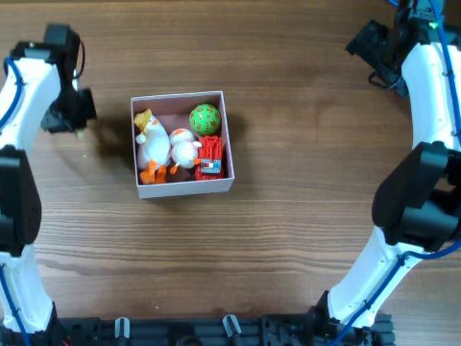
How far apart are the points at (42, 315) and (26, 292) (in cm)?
8.0
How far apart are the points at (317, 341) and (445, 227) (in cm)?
32.0
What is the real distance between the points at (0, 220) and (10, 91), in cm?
17.0
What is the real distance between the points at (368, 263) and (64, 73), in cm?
50.8
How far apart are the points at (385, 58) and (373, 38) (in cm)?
8.2
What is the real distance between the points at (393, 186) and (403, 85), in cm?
33.2
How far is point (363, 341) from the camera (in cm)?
68.4
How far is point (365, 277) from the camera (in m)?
0.605
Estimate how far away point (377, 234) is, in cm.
57.1
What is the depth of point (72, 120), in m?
0.795
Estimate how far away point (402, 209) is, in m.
0.512
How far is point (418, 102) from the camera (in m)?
0.563
